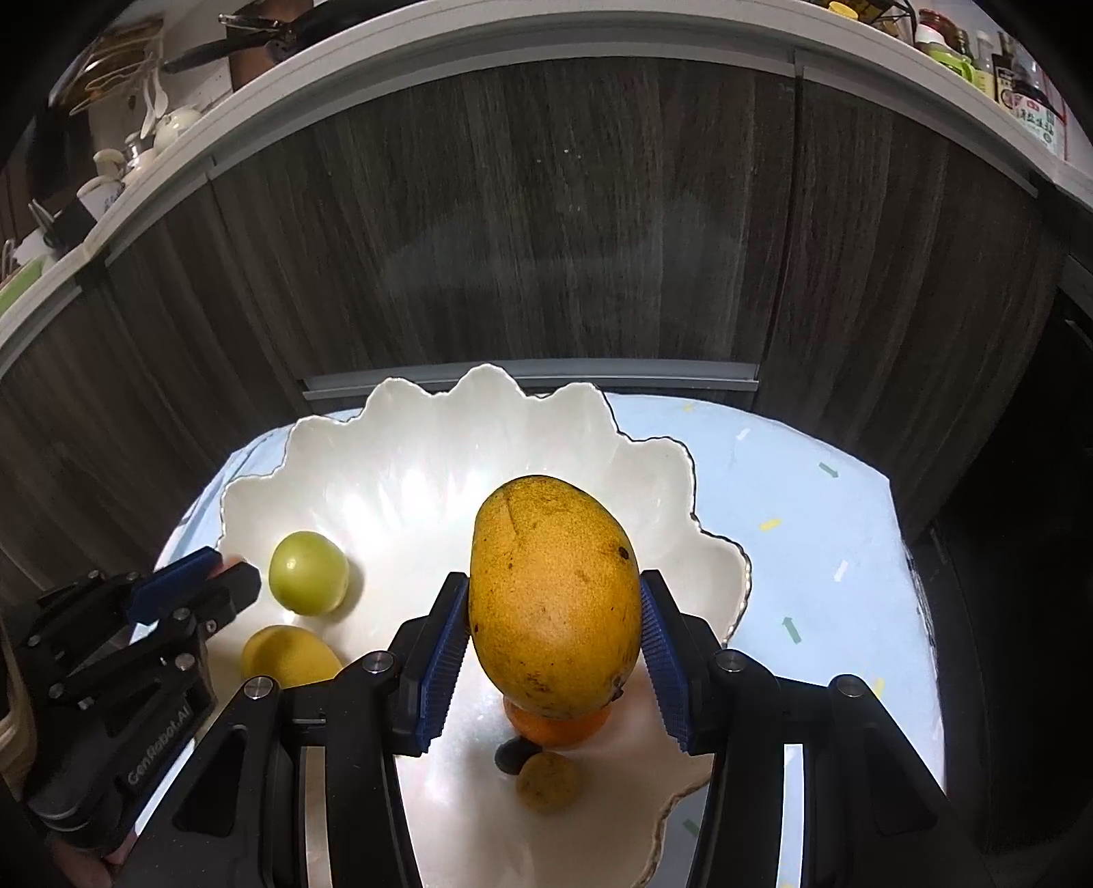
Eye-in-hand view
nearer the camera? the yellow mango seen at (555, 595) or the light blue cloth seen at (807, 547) The yellow mango.
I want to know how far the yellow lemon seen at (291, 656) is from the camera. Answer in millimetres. 149 millimetres.
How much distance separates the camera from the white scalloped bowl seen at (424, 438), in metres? 0.248 metres.
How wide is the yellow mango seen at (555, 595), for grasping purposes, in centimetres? 4.5 centimetres.
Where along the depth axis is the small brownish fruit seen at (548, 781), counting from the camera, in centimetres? 13.0 centimetres.
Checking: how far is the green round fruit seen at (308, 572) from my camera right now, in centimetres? 18.7 centimetres.
